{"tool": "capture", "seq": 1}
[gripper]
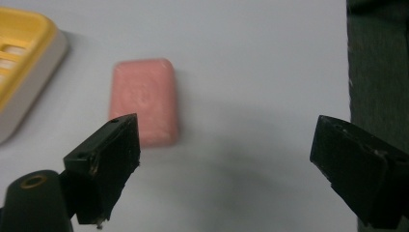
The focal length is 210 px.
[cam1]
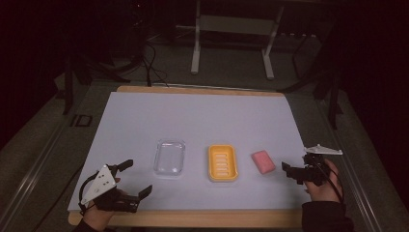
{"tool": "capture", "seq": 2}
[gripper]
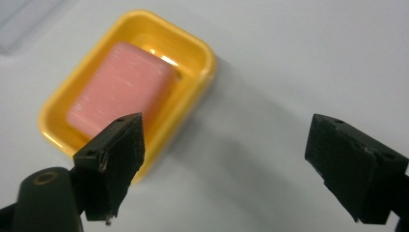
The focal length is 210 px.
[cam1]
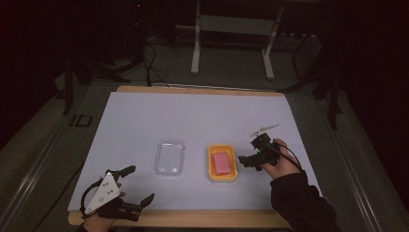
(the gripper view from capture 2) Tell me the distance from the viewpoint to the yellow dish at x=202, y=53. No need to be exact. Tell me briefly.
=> The yellow dish at x=202, y=53 sits 17 cm from the camera.
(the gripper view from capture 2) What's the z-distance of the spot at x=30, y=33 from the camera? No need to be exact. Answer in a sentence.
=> The spot at x=30, y=33 appears at a camera distance of 21 cm.
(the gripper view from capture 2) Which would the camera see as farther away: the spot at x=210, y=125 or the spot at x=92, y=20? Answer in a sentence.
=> Of the pair the spot at x=210, y=125 and the spot at x=92, y=20, the one farther out is the spot at x=92, y=20.
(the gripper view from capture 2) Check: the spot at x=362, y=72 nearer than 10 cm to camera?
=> No.
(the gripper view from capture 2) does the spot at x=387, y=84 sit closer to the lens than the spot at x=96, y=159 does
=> No.
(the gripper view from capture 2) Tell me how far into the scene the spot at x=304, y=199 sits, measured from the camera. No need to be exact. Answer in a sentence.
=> From the lens, the spot at x=304, y=199 is about 17 cm away.
